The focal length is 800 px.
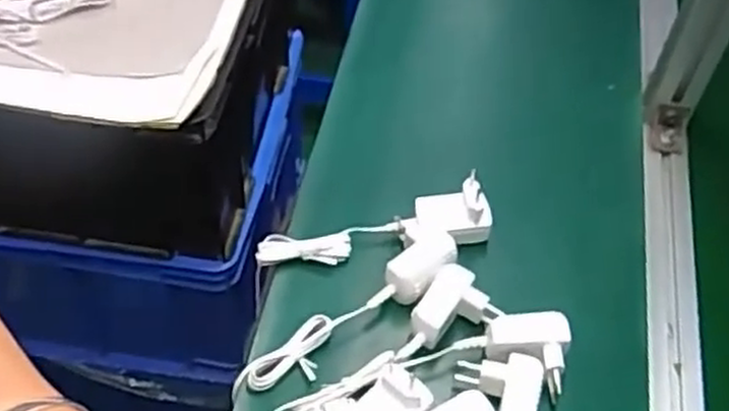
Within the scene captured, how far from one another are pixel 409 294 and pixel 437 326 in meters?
0.043

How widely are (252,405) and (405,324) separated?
13.4 cm

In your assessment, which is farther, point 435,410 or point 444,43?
point 444,43

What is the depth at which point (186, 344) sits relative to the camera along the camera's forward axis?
1.122m

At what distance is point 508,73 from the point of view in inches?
40.70

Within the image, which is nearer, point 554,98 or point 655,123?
point 655,123

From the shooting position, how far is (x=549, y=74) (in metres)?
1.051

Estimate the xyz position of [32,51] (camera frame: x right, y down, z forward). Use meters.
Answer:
(-0.313, -0.145, 0.764)

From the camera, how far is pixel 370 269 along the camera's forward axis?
66.4cm

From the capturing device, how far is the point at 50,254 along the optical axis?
0.919 metres

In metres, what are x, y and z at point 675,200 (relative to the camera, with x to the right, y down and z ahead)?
(0.286, -0.004, 0.726)

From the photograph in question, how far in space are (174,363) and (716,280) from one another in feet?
2.366

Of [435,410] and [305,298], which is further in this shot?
[305,298]

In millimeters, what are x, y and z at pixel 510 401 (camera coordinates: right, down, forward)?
(101, 136, 547)

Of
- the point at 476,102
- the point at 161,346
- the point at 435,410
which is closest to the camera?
the point at 435,410

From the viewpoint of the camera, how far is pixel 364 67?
879 mm

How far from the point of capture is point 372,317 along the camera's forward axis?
63.0cm

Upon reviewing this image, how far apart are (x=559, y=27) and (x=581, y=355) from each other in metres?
0.489

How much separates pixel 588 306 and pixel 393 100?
31.5cm

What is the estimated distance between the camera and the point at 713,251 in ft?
2.969

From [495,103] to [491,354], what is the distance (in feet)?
1.613

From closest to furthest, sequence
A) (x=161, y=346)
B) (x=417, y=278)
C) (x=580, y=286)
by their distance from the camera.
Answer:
(x=417, y=278), (x=580, y=286), (x=161, y=346)

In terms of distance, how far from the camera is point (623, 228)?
0.884 m
